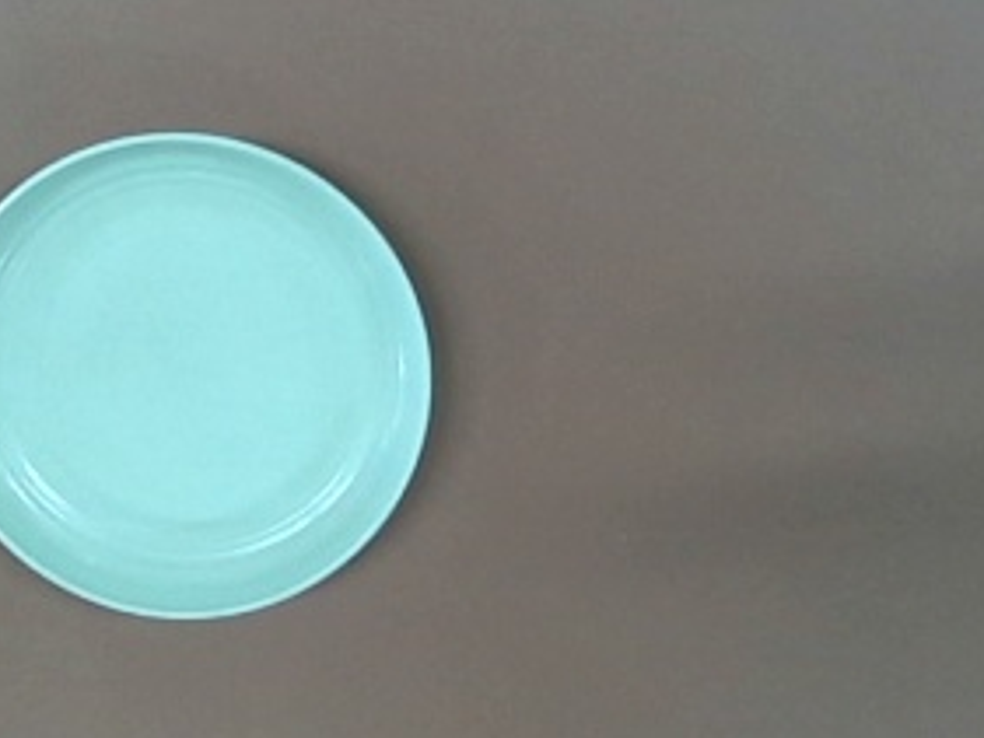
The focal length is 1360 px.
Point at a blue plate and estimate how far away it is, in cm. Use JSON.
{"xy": [176, 334], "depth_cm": 55.5}
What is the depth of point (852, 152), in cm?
53.4
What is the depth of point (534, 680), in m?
0.585
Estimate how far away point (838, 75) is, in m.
0.529
